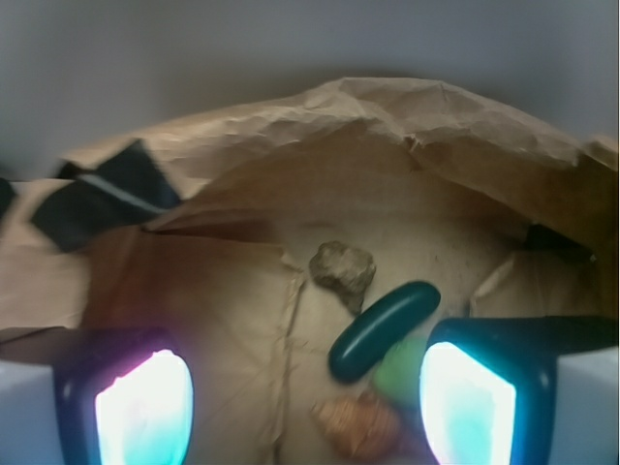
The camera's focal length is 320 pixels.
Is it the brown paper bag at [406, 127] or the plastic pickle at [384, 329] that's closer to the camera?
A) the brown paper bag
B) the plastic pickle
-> A) the brown paper bag
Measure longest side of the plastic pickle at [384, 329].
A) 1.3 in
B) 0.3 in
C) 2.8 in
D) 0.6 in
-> C) 2.8 in
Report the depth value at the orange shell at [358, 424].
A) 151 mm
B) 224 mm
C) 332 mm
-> A) 151 mm
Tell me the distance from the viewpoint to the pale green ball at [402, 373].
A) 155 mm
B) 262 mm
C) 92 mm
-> A) 155 mm
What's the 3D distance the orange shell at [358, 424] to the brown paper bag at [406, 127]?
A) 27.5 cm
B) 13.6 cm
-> B) 13.6 cm
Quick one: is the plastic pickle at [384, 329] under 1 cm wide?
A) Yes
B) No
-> B) No
